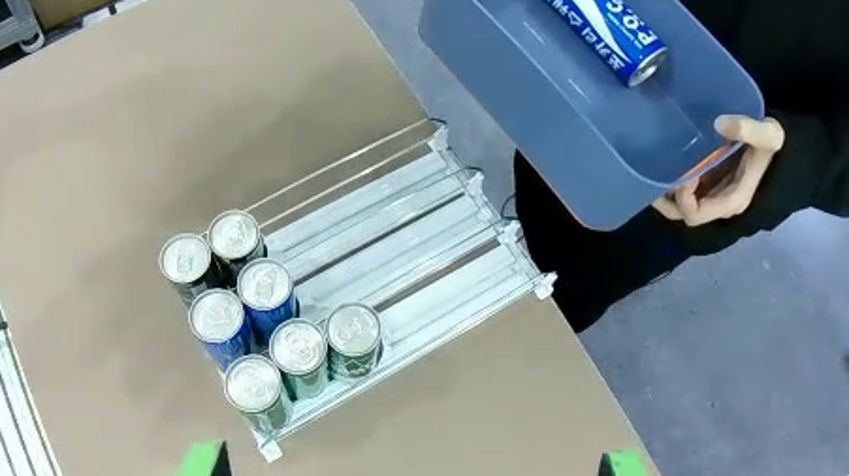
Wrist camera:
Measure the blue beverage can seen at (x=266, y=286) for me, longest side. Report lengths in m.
0.064
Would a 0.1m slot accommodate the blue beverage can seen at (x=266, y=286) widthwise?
Yep
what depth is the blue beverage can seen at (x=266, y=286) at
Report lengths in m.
0.617
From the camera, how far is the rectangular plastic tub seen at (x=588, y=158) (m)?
0.520
